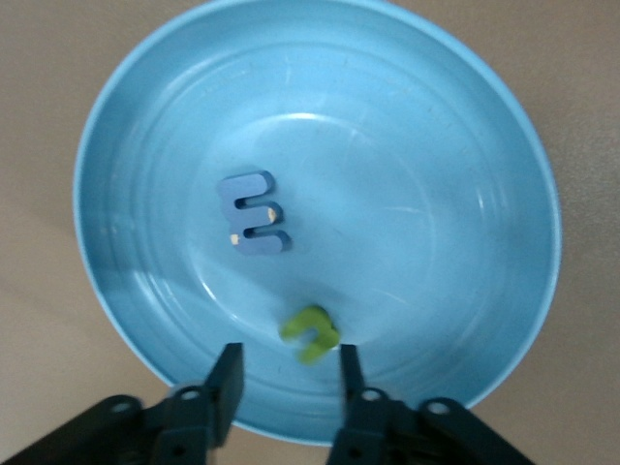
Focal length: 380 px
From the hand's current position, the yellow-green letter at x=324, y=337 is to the right.
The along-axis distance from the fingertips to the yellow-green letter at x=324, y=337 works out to 2.1 centimetres.
